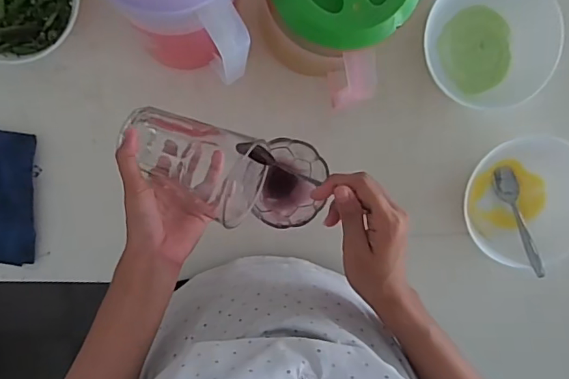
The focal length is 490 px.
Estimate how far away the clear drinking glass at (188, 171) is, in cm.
46.2
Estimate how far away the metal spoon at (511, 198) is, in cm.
56.4
